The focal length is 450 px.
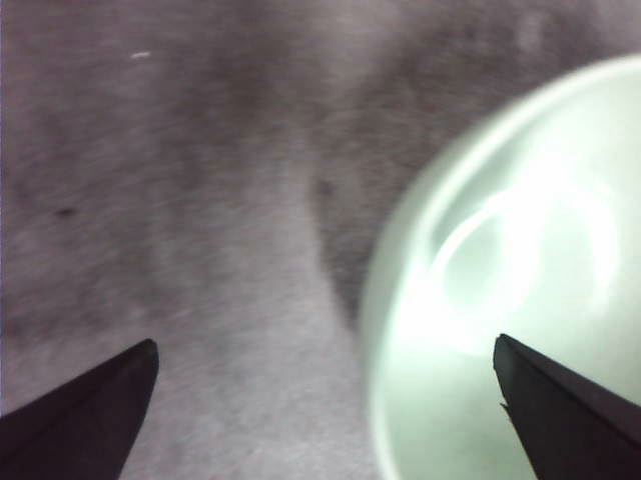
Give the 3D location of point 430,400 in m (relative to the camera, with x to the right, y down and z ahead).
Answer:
(0.034, 0.054, 0.154)

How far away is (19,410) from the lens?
0.283 ft

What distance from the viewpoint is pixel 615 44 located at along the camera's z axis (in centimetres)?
15.6

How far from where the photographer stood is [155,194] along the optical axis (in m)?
0.13

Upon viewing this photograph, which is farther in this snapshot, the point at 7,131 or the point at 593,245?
the point at 593,245

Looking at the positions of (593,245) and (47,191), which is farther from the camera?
(593,245)

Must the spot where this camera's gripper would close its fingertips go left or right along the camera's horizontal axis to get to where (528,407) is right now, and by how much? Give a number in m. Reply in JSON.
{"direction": "right", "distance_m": 0.044}

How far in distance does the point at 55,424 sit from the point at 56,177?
0.233ft

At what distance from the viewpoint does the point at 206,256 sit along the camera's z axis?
13.9 cm

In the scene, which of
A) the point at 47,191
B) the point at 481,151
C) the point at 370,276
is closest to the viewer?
the point at 481,151

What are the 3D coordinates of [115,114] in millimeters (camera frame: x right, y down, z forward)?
(-59, -35, 126)

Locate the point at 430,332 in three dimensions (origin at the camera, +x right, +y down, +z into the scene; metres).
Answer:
(0.035, 0.032, 0.157)

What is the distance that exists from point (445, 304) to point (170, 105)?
108 mm

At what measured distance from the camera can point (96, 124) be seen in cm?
12.6

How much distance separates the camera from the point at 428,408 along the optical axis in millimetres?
153

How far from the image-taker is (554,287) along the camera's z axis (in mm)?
162

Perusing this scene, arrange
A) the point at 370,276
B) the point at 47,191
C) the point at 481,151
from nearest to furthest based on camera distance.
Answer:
1. the point at 481,151
2. the point at 47,191
3. the point at 370,276

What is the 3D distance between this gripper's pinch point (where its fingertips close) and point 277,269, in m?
0.03

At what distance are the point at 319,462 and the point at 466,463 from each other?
49mm

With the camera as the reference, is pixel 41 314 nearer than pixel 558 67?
Yes

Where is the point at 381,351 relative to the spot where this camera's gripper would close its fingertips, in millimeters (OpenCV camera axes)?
(11, -3, -16)

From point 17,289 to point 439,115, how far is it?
13.6 centimetres

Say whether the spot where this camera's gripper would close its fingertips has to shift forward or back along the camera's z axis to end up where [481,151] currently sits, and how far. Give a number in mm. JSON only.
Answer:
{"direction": "back", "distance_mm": 17}

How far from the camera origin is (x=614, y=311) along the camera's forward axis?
6.58 inches

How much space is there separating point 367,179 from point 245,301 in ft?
0.18

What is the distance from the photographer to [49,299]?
13.1cm

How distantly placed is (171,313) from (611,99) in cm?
13.8
